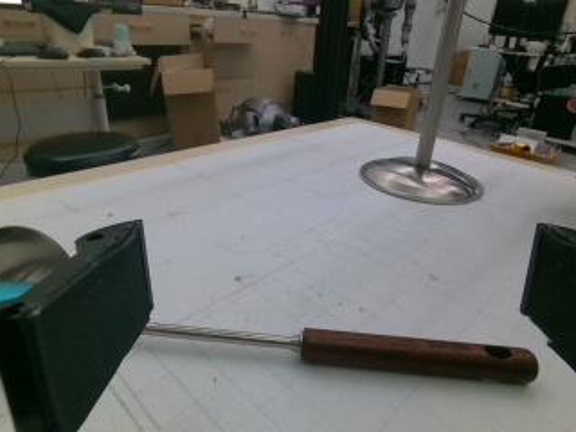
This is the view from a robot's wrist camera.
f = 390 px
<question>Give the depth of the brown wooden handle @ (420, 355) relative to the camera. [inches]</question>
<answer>Its depth is about 8.1 inches.</answer>
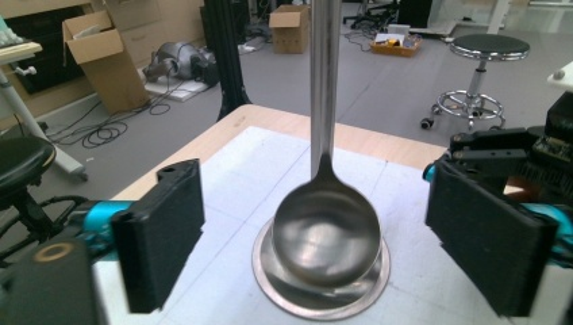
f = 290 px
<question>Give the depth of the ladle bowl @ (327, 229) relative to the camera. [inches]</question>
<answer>Its depth is about 7.6 inches.</answer>
